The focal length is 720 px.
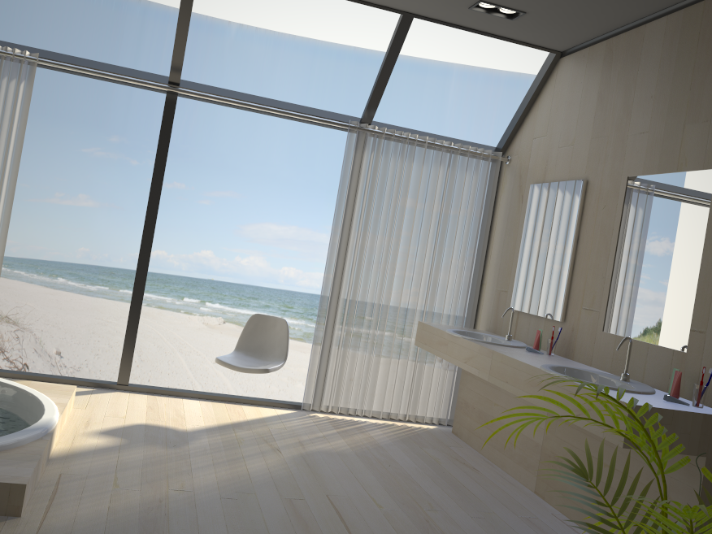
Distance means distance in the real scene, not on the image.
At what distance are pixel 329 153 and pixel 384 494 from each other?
12.2m

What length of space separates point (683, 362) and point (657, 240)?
2.12 feet

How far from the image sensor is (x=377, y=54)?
1531cm

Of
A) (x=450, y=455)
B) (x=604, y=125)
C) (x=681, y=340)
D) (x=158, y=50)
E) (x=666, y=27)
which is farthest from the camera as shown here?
(x=158, y=50)

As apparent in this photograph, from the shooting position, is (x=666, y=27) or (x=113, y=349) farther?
(x=113, y=349)

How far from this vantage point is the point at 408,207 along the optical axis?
17.2ft

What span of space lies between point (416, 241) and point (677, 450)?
3.72 meters

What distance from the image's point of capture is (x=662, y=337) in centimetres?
354

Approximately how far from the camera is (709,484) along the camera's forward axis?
9.87 ft

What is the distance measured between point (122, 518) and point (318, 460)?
4.65 ft

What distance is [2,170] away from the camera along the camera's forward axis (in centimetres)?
452

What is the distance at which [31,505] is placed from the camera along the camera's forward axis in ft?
9.26

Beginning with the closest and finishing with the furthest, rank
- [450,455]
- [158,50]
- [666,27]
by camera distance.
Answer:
[666,27] → [450,455] → [158,50]

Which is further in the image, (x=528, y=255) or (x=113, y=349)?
(x=113, y=349)

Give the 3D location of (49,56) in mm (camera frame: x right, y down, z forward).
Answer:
(-2001, -1376, 4619)

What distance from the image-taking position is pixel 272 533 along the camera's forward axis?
2969 millimetres

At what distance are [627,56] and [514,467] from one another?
2517mm

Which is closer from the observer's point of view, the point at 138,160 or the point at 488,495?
the point at 488,495

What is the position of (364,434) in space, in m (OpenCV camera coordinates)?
(0.06, 1.11, 4.84)

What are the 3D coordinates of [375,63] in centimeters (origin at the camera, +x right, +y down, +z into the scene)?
(43, -437, 1532)

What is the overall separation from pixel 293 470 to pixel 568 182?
7.89ft

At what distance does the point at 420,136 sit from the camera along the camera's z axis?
523cm

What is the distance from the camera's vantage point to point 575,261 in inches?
171
